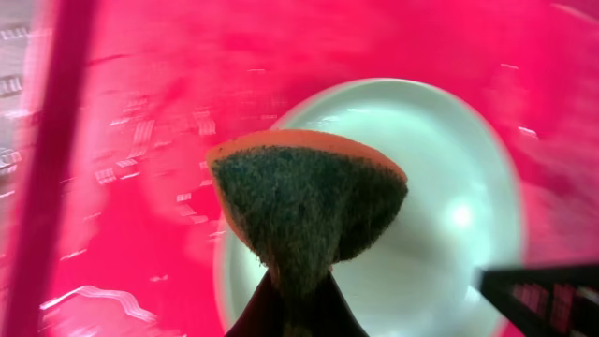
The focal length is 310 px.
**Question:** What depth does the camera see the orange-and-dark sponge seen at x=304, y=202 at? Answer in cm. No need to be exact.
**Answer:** ~8 cm

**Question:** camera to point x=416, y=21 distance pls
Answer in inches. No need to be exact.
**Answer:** ~7 in

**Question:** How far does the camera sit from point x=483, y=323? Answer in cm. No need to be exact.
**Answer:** ~20 cm

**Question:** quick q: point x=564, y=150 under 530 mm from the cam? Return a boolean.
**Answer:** true

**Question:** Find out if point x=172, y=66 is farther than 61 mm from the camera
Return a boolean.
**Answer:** true

